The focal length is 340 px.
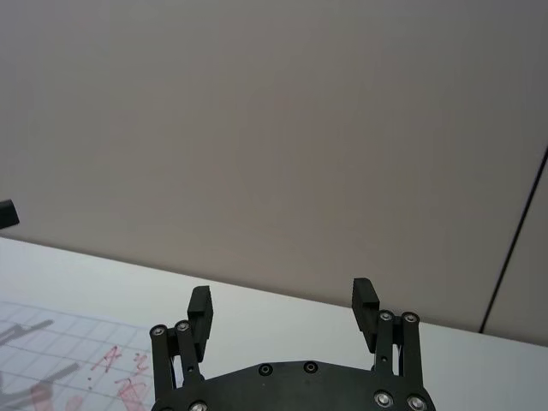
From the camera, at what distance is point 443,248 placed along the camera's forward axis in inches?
15.72

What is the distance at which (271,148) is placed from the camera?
40.8 cm

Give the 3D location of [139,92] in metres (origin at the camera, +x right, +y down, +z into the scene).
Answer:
(-0.173, -0.144, 0.425)

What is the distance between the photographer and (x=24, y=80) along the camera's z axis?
0.448m

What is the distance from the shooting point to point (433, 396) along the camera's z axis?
0.339 m

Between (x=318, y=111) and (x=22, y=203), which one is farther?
(x=22, y=203)

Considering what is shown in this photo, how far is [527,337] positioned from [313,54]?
42.6 cm

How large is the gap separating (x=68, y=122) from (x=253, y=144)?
0.269m

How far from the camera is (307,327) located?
41.3cm

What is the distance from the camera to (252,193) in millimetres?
433

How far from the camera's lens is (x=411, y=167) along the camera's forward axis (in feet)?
1.240

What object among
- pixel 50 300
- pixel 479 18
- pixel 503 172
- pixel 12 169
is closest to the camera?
pixel 479 18

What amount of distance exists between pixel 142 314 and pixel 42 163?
28.2cm

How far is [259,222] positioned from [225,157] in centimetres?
9.4

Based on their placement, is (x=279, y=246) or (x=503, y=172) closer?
(x=503, y=172)

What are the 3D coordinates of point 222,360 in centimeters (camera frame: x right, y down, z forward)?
(-5.8, 16.7, 36.0)

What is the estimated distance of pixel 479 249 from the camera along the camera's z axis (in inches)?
15.31

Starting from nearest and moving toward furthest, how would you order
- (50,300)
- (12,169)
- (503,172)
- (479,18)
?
(479,18)
(503,172)
(50,300)
(12,169)

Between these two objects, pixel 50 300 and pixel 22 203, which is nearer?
pixel 50 300

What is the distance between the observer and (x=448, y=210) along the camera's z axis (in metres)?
0.384

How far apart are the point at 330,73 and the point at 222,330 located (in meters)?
0.319

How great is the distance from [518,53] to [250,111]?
0.273m

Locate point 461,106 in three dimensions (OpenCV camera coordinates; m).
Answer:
(0.193, -0.102, 0.345)
